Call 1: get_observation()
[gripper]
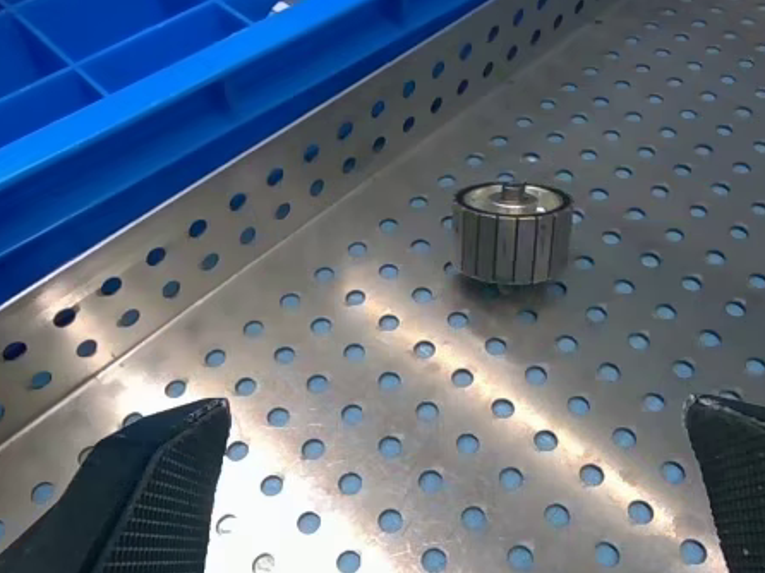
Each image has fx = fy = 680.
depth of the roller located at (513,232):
205 mm
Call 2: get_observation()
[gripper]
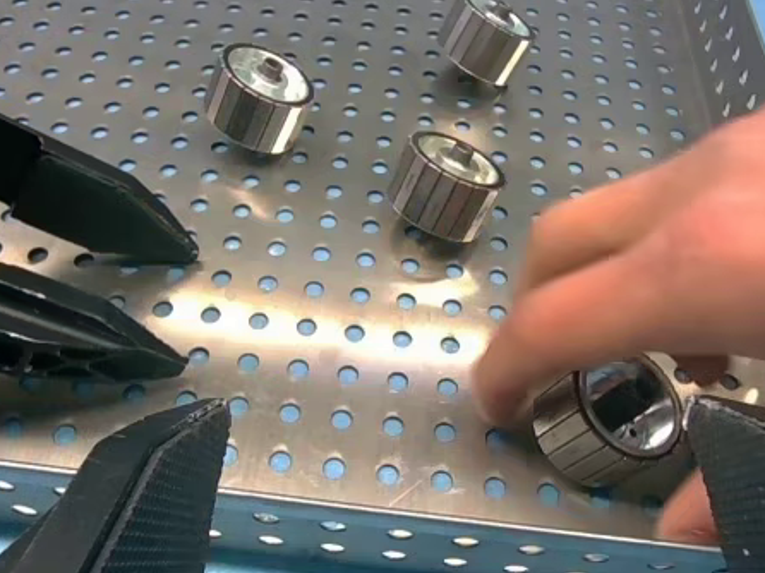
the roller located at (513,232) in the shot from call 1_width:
36 mm
